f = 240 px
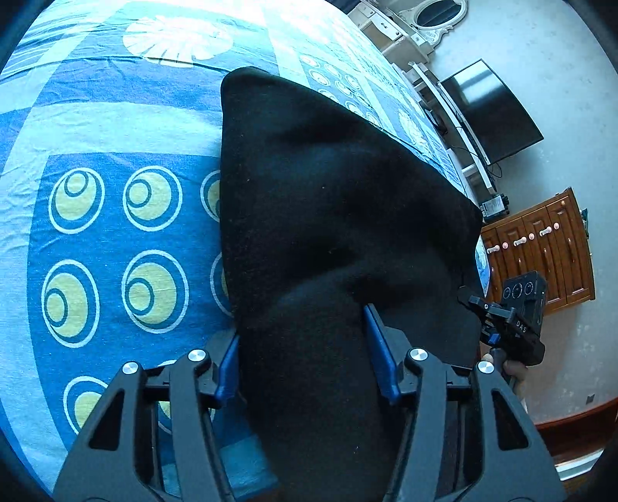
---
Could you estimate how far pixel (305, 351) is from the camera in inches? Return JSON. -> {"estimate_in": 4.0}
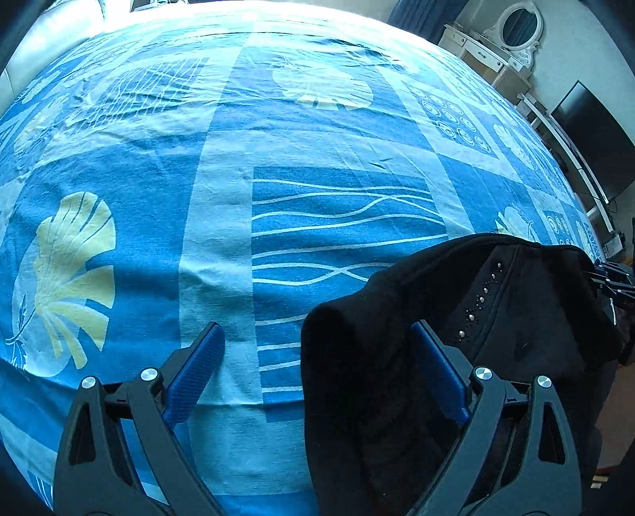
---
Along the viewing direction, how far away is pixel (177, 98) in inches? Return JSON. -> {"estimate_in": 7.1}
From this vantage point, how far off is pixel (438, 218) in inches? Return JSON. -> {"estimate_in": 7.0}
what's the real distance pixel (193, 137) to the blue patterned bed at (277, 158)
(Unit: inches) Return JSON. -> {"estimate_in": 2.9}
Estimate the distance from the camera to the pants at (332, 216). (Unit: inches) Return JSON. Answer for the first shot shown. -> {"estimate_in": 5.4}
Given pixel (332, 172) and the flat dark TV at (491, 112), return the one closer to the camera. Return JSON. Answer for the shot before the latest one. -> {"estimate": "pixel (332, 172)"}
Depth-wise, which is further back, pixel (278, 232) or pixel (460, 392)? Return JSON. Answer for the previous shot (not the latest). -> {"estimate": "pixel (278, 232)"}
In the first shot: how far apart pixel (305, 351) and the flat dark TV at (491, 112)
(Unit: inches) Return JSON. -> {"estimate_in": 79.3}
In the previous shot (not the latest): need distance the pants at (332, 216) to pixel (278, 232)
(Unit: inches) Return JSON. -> {"estimate_in": 1.4}
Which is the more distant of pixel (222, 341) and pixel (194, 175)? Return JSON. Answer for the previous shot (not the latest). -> {"estimate": "pixel (194, 175)"}
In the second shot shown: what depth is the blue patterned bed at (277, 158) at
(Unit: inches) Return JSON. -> {"estimate_in": 6.5}
